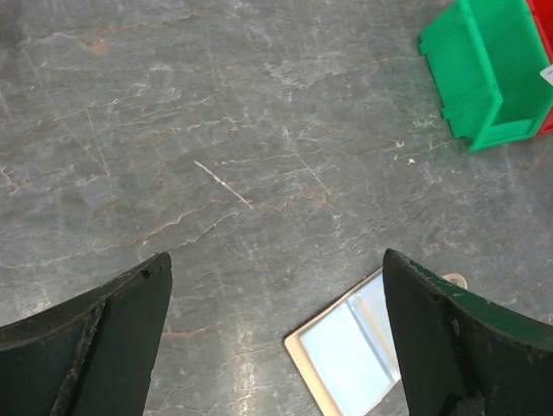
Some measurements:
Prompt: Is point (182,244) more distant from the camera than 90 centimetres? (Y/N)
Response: N

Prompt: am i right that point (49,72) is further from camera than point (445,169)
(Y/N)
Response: N

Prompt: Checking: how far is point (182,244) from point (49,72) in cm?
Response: 18.5

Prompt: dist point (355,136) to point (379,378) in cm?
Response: 25.4

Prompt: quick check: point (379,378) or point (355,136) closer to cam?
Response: point (379,378)

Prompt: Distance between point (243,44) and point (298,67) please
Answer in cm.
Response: 6.4

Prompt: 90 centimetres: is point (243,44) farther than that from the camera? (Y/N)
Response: N

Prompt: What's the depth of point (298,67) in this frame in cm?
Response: 43.8

